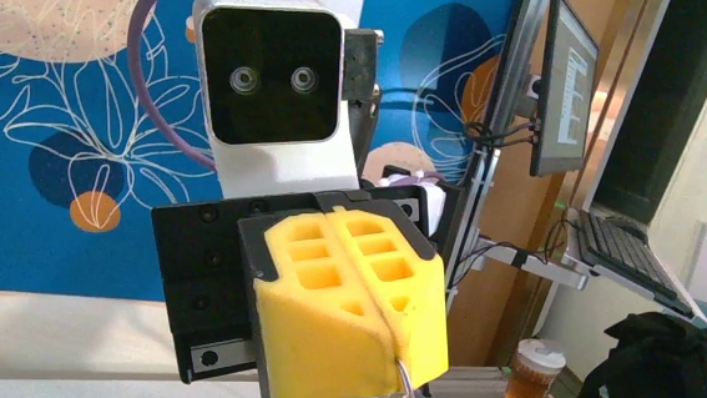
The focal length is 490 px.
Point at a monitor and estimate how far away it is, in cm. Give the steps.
Pixel: (571, 50)
Edges: (554, 173), (575, 14)
Size in pixels = sqrt((575 - 554)^2 + (173 - 14)^2) = 160 px
Physical size: about 22.2 cm
Depth = focal length * physical size / size in pixels = 490 * 22.2 / 160 = 68.0 cm
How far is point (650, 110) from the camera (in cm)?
246.0
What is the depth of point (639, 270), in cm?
61.9
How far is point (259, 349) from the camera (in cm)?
13.5
